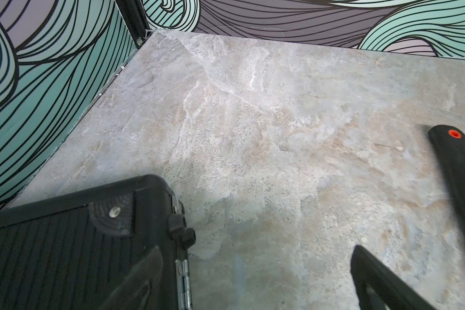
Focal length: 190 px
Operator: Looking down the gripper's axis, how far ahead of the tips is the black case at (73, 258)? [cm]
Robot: Approximately 0.6 cm.
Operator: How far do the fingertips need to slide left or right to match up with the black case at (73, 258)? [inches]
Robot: 4.1 in left.
